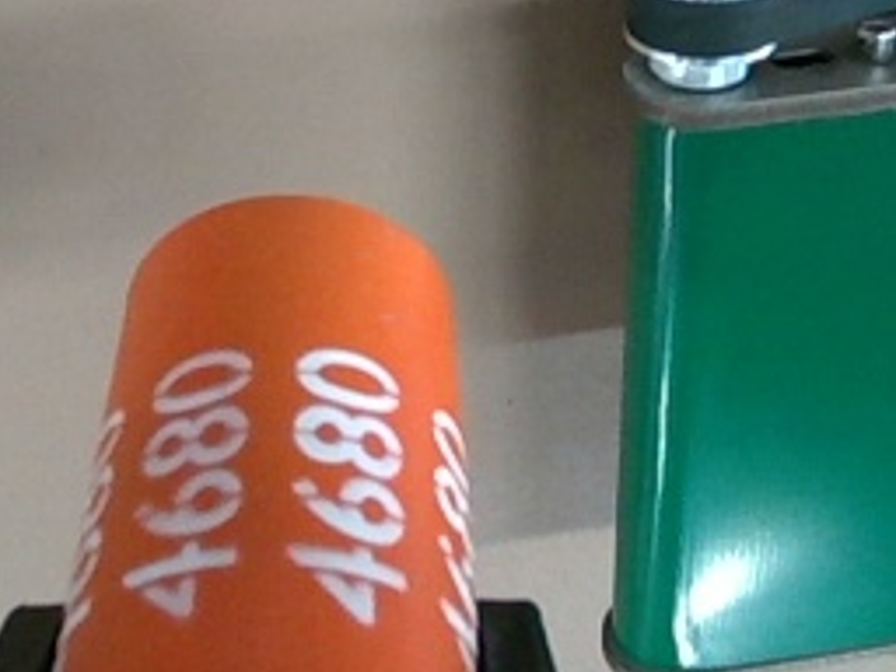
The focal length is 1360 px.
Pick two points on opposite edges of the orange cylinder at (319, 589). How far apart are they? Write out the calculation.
Actual size: about 4.0 cm
Opposite edges: (71, 589), (470, 589)
Apparent size = 470 - 71 = 399 px
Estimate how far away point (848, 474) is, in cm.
29.1
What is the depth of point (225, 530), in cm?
13.1
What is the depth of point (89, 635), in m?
0.13
